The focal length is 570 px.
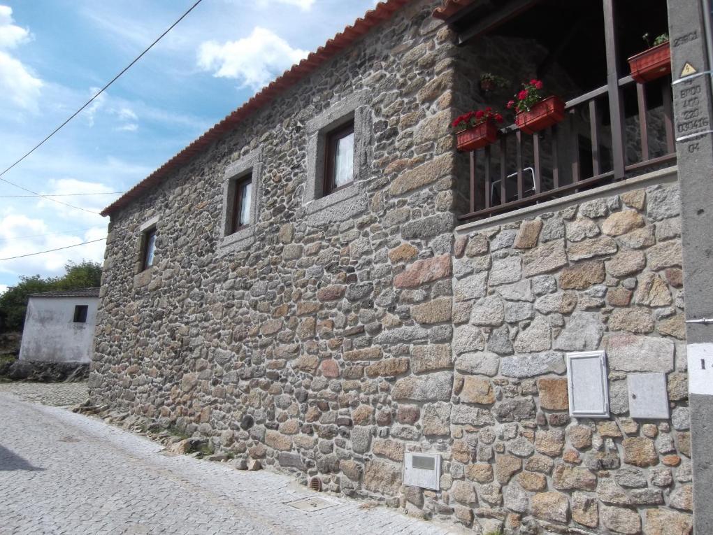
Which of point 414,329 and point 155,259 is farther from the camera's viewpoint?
point 155,259

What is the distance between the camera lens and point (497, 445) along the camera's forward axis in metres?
3.94

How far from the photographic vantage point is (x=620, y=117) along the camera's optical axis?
365 cm

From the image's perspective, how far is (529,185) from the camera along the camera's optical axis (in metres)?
5.54

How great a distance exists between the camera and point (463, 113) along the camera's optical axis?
16.1 feet

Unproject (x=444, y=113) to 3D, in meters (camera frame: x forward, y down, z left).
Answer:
(4.87, -1.32, -0.76)

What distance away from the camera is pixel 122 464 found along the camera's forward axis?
20.1ft

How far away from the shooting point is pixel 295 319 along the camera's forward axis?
20.0 ft

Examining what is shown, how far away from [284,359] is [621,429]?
12.0ft

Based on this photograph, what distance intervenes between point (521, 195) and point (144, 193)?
823 centimetres

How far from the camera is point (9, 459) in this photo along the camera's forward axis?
19.8ft

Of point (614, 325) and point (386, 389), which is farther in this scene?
point (386, 389)

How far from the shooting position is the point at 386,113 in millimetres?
5461

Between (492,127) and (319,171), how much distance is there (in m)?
2.34

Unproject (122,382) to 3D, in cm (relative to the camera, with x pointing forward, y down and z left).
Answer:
(978, 197, 402)

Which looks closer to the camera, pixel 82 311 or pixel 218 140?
pixel 218 140

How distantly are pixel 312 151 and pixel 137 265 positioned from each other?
5.45m

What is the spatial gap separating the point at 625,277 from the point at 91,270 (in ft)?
130

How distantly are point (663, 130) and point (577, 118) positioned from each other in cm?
176

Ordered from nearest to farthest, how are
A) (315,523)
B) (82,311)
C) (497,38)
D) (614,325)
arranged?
(614,325) → (315,523) → (497,38) → (82,311)

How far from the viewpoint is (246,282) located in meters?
7.06

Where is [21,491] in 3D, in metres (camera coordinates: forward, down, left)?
(4.89, 1.93, 2.89)

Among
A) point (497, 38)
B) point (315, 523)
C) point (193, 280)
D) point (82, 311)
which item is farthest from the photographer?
point (82, 311)
